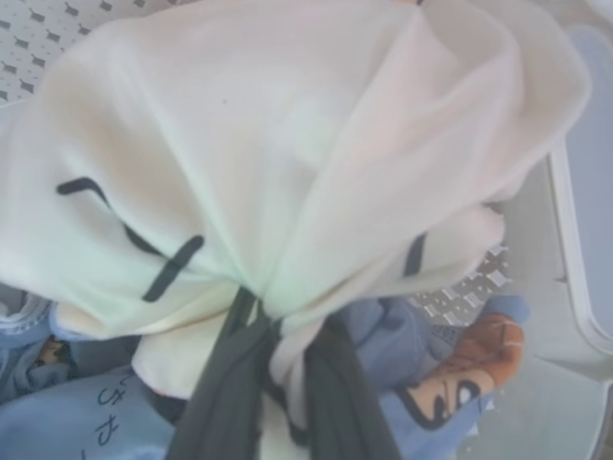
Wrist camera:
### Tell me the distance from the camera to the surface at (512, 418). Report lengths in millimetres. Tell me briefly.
133 mm from the camera.

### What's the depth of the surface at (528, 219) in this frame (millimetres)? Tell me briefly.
124 mm.

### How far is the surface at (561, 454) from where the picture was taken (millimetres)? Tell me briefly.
Looks like 118 mm.

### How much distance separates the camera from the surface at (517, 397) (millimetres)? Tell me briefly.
Close to 133 mm.

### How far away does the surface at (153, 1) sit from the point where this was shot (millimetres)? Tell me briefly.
Depth: 140 mm.

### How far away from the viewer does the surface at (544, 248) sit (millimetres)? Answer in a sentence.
I'd estimate 121 mm.

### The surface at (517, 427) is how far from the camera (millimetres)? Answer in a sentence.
The surface at (517, 427) sits about 131 mm away.

